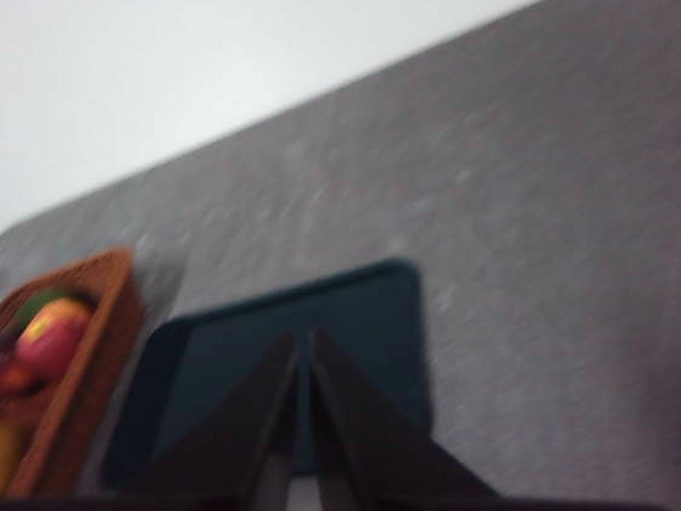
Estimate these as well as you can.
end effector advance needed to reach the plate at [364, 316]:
0.26 m
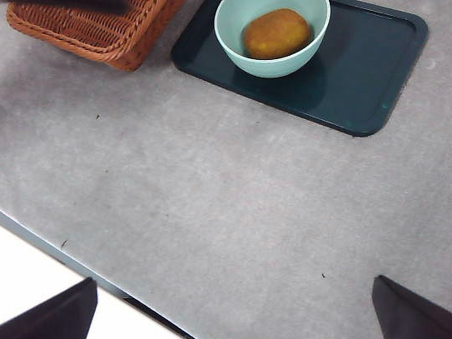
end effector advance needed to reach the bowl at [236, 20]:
0.36 m
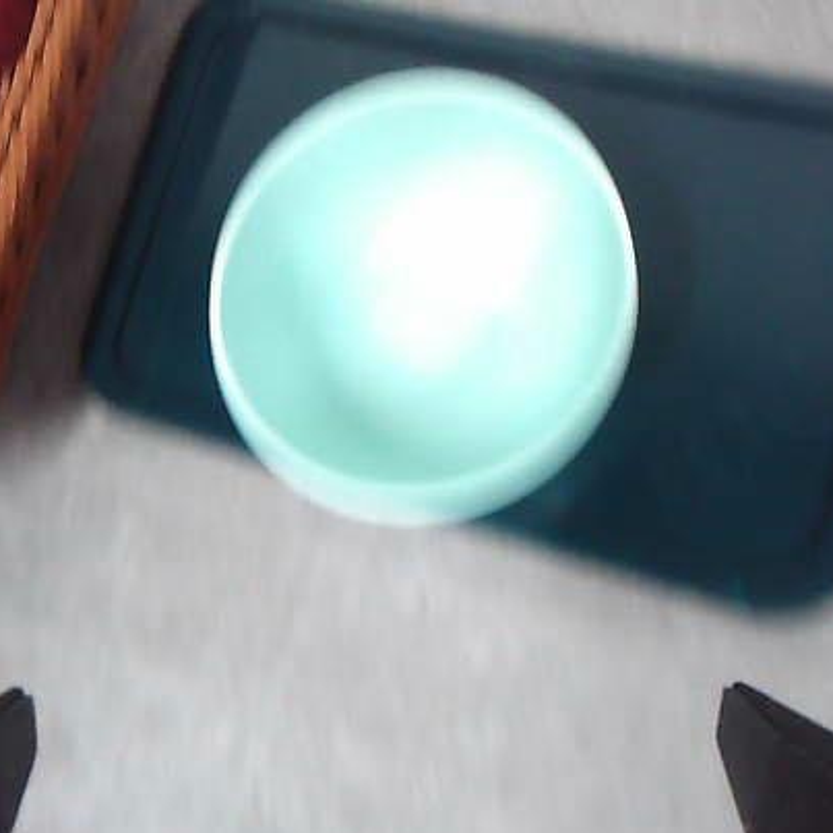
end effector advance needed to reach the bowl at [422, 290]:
0.21 m
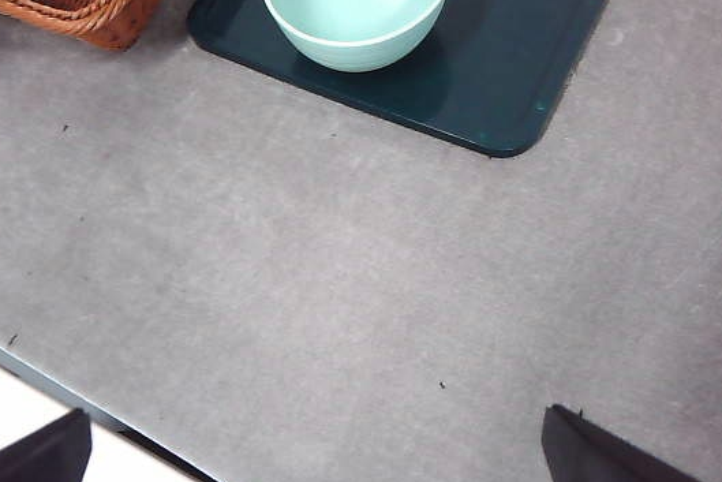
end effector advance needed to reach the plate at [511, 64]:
0.33 m
